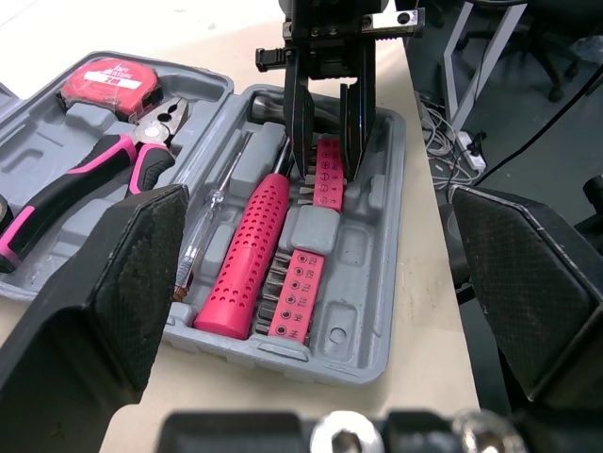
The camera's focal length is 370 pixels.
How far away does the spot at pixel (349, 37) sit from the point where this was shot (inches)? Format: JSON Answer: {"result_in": 7.6}
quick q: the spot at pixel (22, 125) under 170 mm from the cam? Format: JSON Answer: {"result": false}
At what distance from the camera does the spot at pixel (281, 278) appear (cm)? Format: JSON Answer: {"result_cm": 18.1}
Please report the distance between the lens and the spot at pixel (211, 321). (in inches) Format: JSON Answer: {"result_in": 6.1}
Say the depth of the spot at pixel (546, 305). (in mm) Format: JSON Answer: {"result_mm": 63}
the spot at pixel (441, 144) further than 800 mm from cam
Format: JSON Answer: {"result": true}
